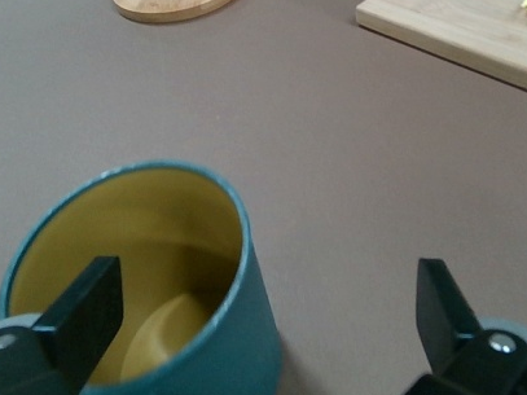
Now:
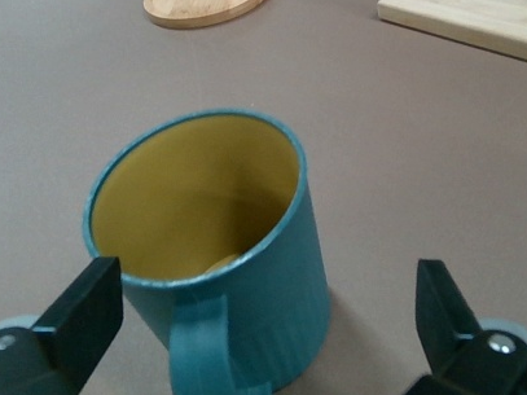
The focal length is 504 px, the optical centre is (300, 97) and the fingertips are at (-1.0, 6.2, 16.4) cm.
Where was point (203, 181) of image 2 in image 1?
[150, 227]
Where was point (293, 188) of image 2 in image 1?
[238, 248]
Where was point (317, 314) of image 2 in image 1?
[265, 376]
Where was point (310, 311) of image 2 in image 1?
[258, 374]
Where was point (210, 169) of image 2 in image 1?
[156, 215]
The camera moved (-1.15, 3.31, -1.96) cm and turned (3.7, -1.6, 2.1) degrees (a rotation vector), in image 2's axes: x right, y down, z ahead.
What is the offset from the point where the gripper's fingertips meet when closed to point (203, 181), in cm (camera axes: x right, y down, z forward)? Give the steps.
Match in image 1: (150, 227)
Lens distortion: small
Without the rotation = (150, 227) rotated by (-3.7, 1.6, -2.1) degrees = (168, 266)
Parallax in y = 266 − 181 = 85 px
Pixels from centre = 266 − 97 = 169 px
Depth = (focal length × move down − pixels from centre × move ahead) / parallax = (504 × 3.31 − 169 × (-1.96)) / 85 = (1668.24 − (-331.24)) / 85 = 1999.48 / 85 = 23.5 cm
Right of the camera = (x − centre x) × depth / focal length = (203 − 300) × 23.5 / 504 = -4.5 cm
Down from the camera = (y − centre y) × depth / focal length = (181 − 97) × 23.5 / 504 = 3.9 cm
Offset = (right, down, depth) − fingertips = (-4.5, 3.9, 23.5) − (-1.0, 6.2, 16.4) = (-3.5, -2.3, 7.1) cm
Between the fingers? no
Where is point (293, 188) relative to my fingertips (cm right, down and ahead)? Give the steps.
Match in image 1: (238, 248)
Lens distortion: small
Without the rotation = (238, 248) rotated by (-3.7, 1.6, -2.1) degrees = (257, 286)
Parallax in y = 286 − 188 = 98 px
Pixels from centre = 286 − 97 = 189 px
Depth = (focal length × move down − pixels from centre × move ahead) / parallax = (504 × 3.31 − 189 × (-1.96)) / 98 = (1668.24 − (-370.44)) / 98 = 2038.68 / 98 = 20.8 cm
Right of the camera = (x − centre x) × depth / focal length = (293 − 300) × 20.8 / 504 = -0.3 cm
Down from the camera = (y − centre y) × depth / focal length = (188 − 97) × 20.8 / 504 = 3.8 cm
Offset = (right, down, depth) − fingertips = (-0.3, 3.8, 20.8) − (-1.0, 6.2, 16.4) = (0.7, -2.4, 4.4) cm
Between the fingers? no
